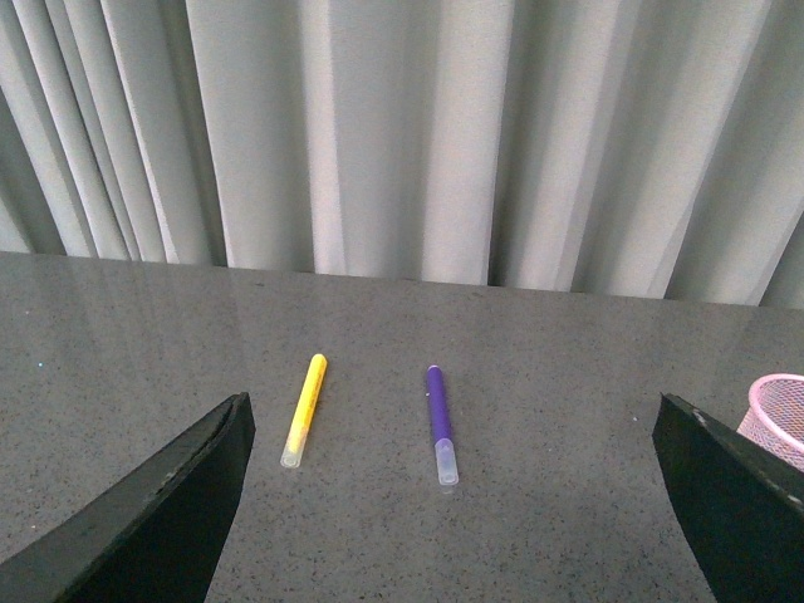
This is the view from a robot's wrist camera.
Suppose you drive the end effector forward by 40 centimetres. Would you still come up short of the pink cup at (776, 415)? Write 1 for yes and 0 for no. 0
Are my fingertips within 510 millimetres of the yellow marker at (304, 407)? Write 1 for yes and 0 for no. 1
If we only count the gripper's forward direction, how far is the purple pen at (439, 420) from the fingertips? About 25.2 centimetres.
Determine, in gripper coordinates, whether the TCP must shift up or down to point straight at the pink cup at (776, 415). Down.
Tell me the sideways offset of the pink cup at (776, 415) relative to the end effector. 26.7 centimetres right.
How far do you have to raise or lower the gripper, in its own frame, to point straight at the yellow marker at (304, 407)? 22.4 centimetres down.
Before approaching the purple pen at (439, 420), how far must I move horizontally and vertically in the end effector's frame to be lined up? 2.4 centimetres right, then 23.2 centimetres down.
